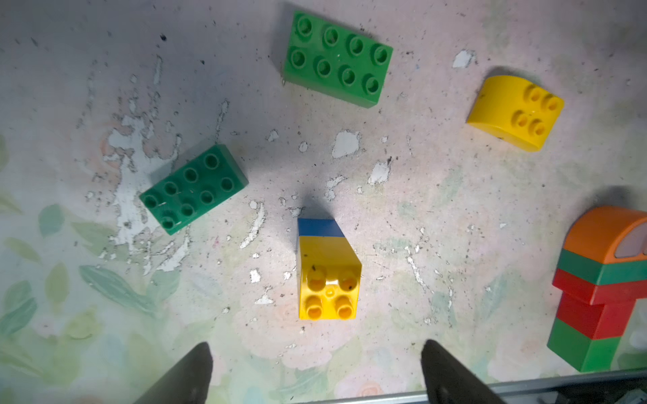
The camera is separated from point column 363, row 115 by 0.17 meters.
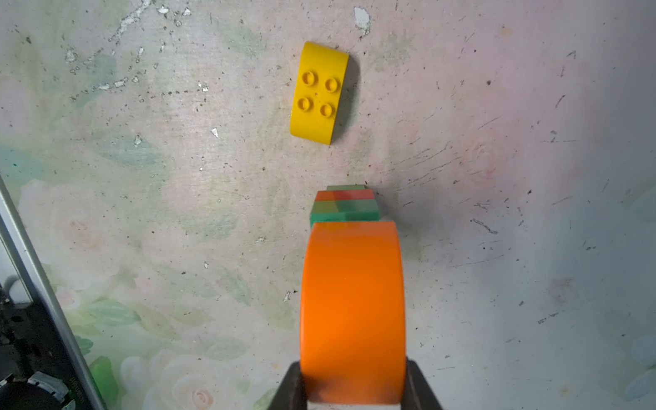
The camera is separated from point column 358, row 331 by 0.08 meters.
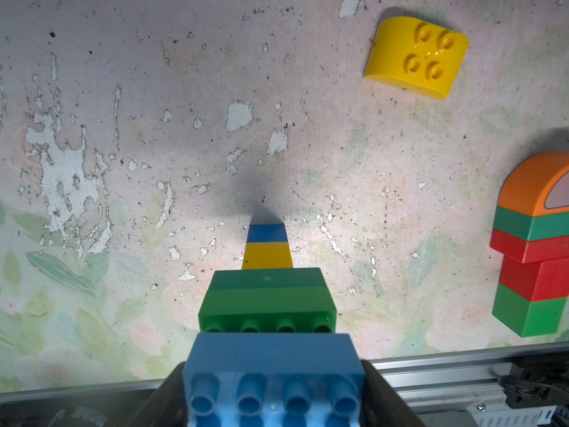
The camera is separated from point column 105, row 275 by 0.22 meters.
